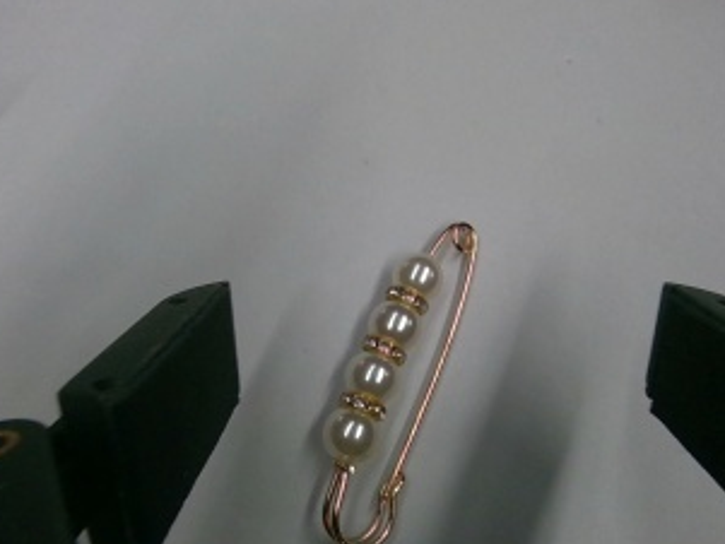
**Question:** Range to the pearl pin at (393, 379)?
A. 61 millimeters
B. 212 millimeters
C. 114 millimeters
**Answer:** C

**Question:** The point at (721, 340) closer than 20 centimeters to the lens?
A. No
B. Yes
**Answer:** B

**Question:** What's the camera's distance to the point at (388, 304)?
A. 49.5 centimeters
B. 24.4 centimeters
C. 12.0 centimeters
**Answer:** C

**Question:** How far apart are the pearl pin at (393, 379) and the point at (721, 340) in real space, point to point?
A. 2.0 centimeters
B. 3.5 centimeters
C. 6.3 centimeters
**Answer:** C

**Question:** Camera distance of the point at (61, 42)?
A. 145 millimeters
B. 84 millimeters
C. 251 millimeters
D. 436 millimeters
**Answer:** A

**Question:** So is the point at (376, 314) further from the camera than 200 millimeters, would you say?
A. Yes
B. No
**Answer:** B

